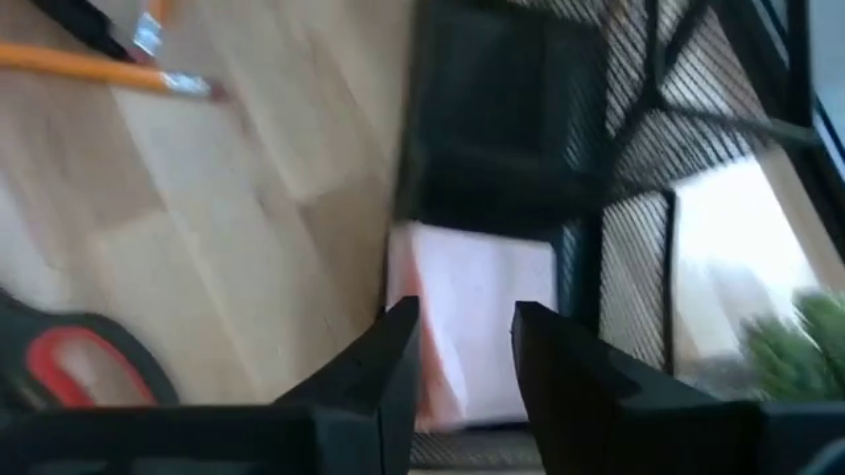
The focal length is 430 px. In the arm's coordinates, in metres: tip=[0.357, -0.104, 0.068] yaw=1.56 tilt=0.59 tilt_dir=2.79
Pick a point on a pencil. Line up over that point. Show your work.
Pencil: pixel (31, 58)
Going straight down, the gripper lands at: (447, 312)
Error right in the image: about -0.147 m
Error up in the image: about 0.090 m
Image right, in the arm's axes = (cos(yaw), sin(yaw)) = (cos(1.56), sin(1.56)) = (0.011, 1.000)
Image up, in the arm's axes = (-sin(yaw), cos(yaw)) = (-1.000, 0.011)
Move = error right * image right + error up * image up = -0.147 * (0.011, 1.000) + 0.090 * (-1.000, 0.011) = (-0.092, -0.146) m
Goal = tip + move = (0.357, -0.104) + (-0.092, -0.146) = (0.265, -0.250) m
Distance to move = sqrt((-0.092)^2 + (-0.146)^2) = 0.173 m
Already lined up (within 0.02 m)? 0.173 >= 0.02, so no
